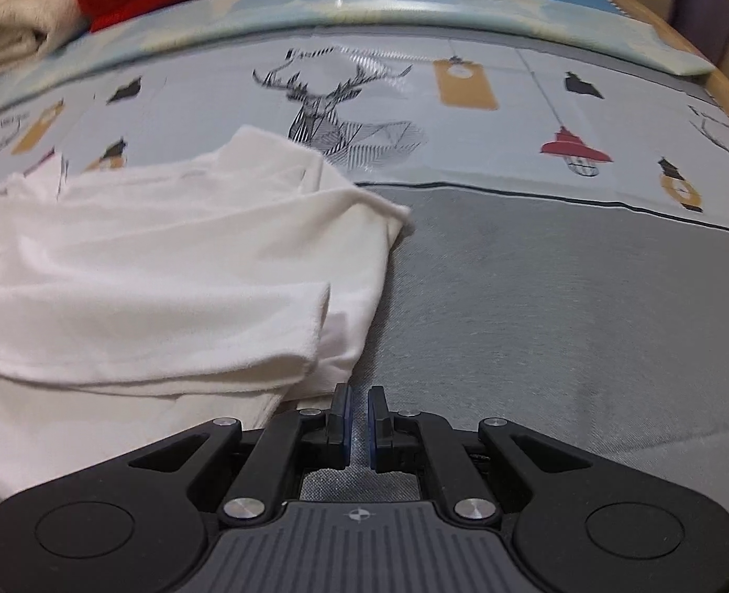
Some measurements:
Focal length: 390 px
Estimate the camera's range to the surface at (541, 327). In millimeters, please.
228 mm
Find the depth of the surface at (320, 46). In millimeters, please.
438 mm
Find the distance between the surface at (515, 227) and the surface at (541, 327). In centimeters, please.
8.2 cm
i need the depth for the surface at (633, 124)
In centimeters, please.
35.7 cm
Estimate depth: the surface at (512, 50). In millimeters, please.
441 mm
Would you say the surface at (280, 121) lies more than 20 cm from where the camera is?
Yes
